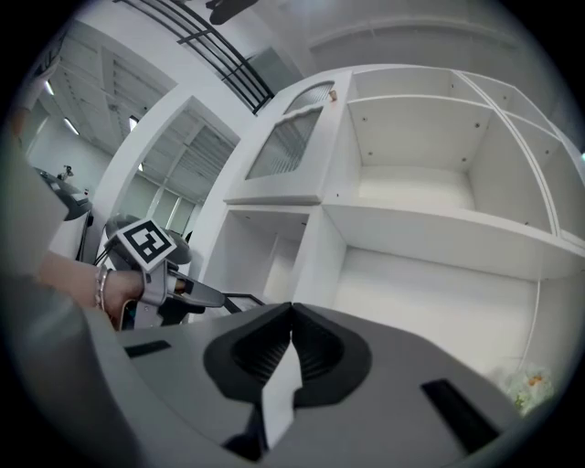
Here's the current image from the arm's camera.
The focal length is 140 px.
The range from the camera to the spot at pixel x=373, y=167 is 42.5 cm.
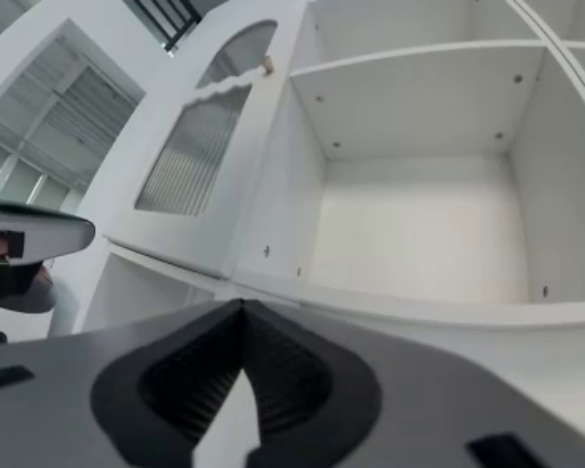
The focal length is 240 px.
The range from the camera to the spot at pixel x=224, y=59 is 42.5 cm.
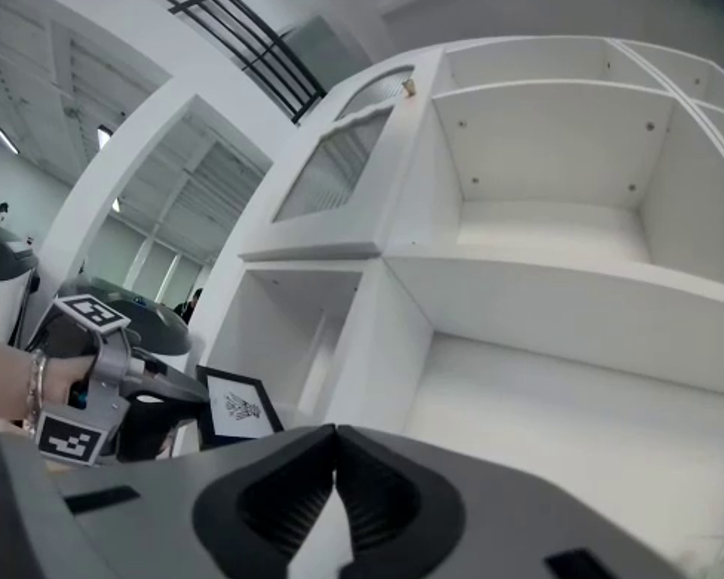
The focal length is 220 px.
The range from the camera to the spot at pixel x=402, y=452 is 7.2 cm.
